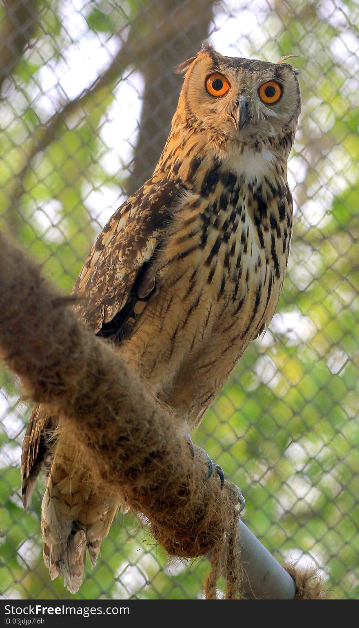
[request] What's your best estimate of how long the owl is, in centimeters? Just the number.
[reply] 50.0
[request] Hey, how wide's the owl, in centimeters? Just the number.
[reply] 16.6
